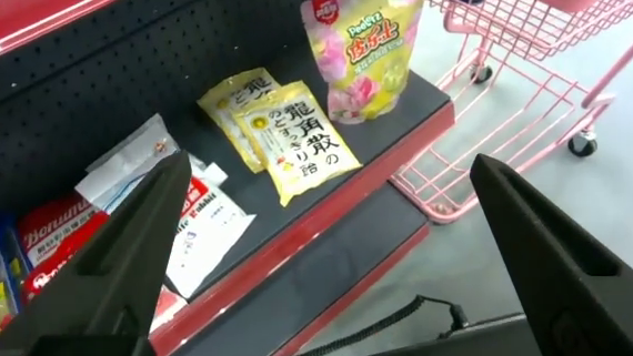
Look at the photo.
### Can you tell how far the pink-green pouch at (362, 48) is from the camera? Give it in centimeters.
50.2 cm

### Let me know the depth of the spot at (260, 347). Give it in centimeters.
80.5 cm

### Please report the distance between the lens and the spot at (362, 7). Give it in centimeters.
47.4 cm

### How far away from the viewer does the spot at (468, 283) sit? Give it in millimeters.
975 mm

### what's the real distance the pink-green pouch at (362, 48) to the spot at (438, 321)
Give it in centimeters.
74.2 cm

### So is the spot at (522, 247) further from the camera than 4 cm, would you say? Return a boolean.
true

